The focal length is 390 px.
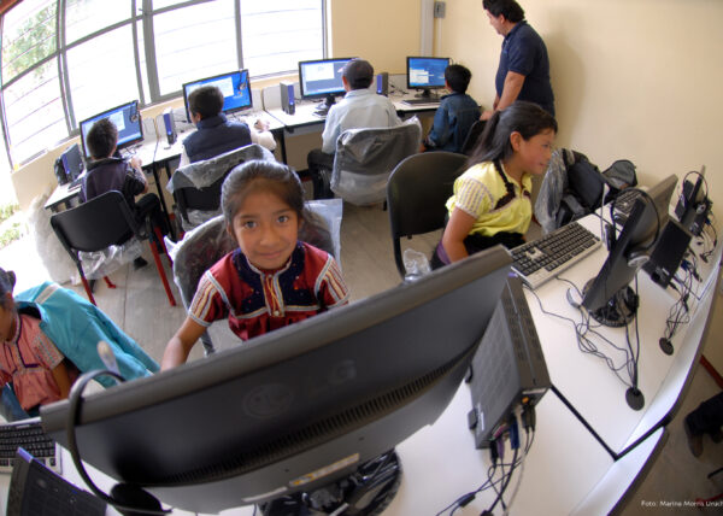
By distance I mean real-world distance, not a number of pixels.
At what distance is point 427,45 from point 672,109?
8.11 feet

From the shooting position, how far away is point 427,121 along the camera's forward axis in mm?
4230

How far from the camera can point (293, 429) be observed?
42cm

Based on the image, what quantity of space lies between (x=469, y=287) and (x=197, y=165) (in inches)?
83.4

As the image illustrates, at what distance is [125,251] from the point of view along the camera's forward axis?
7.86 ft

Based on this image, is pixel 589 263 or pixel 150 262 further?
pixel 150 262

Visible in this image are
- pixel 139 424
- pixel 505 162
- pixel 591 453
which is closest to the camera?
pixel 139 424

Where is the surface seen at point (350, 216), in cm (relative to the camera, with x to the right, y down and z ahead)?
(-10, -35, 333)

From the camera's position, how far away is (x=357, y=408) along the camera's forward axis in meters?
0.46

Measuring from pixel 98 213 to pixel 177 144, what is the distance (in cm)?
128

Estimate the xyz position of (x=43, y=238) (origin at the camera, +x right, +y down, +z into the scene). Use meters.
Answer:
(-2.13, -0.13, 2.65)

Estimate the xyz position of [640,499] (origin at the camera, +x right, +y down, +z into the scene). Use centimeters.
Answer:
(108, 94, 153)

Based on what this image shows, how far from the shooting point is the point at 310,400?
398mm

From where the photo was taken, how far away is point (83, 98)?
787 cm

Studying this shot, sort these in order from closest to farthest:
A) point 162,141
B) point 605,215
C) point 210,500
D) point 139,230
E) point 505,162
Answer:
point 210,500 → point 505,162 → point 605,215 → point 139,230 → point 162,141

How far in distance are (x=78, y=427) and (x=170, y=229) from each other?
286 cm

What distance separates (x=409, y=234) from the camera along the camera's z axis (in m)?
1.75

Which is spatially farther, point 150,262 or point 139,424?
point 150,262

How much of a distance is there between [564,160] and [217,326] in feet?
6.54

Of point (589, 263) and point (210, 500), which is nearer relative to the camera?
point (210, 500)

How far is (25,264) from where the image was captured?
114 inches

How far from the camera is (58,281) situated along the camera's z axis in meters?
2.75

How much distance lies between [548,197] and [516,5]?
4.93 feet
